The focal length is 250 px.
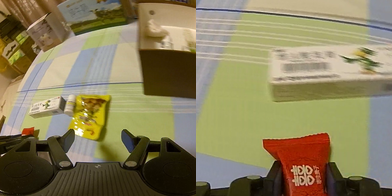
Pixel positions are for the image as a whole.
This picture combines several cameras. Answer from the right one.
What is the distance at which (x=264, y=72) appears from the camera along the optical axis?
23.2cm

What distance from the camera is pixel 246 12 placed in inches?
10.89

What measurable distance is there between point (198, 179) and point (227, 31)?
6.37 inches

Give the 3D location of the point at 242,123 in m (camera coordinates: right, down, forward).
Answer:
(-0.044, 0.021, 0.206)

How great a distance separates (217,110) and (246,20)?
0.115m

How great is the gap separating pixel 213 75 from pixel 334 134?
0.425 feet

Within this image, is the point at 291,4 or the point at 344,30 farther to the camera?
the point at 291,4

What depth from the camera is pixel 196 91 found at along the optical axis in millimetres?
224

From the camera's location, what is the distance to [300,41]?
0.251 metres

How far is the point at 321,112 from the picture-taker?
208 millimetres

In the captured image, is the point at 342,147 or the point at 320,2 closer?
the point at 342,147

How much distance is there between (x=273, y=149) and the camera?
156 millimetres

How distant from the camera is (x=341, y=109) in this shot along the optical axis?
0.686 ft

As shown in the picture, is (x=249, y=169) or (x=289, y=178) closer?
(x=289, y=178)

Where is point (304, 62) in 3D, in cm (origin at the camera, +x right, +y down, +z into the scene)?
(0.8, -2.9, 20.3)

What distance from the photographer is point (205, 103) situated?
217mm

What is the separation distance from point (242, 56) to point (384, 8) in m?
0.180
